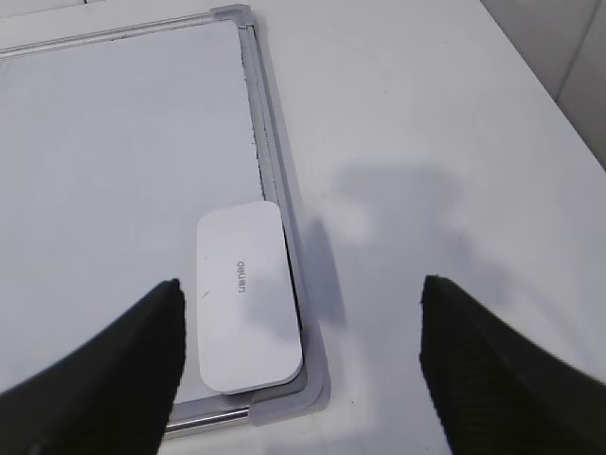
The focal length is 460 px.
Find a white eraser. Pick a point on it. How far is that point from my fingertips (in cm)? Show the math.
Where the fingertips would meet: pixel (300, 307), depth ≈ 12.1 cm
White eraser: pixel (244, 295), depth ≈ 29.3 cm
Forward = object depth - fingertip depth = 29.3 - 12.1 = 17.2 cm
Right of the fingertips ≈ -3.7 cm
Down from the fingertips ≈ 2.8 cm
Total distance = √(forward² + right² + down²) = √(17.2² + (-3.7)² + 2.8²) = 17.8 cm
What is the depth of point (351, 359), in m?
0.304
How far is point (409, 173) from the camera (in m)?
0.390
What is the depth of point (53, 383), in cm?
7.6
